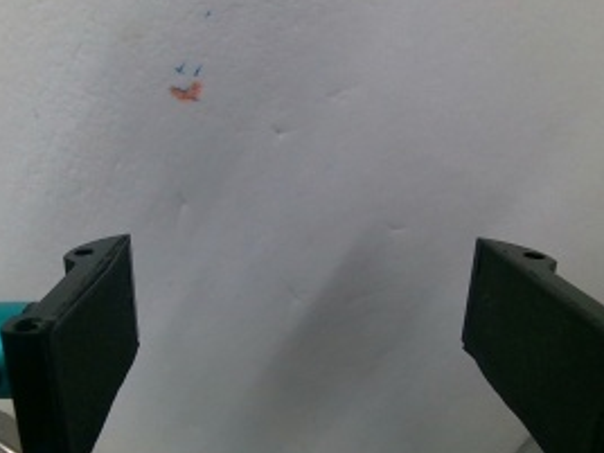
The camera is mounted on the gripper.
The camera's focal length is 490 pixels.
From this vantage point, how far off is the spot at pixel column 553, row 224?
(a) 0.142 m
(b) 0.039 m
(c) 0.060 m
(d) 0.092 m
(a) 0.142 m
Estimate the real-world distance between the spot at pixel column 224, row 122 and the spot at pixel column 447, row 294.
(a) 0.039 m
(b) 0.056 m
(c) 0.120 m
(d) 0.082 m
(d) 0.082 m
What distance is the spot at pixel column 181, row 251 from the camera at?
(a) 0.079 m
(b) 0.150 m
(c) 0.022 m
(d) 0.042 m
(b) 0.150 m
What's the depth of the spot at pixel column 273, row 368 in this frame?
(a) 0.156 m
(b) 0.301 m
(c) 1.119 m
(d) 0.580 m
(a) 0.156 m
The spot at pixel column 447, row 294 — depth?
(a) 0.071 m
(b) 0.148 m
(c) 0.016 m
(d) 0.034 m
(b) 0.148 m
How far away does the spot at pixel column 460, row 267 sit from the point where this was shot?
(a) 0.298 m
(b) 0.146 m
(b) 0.146 m
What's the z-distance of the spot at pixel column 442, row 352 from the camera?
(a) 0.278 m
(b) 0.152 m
(b) 0.152 m
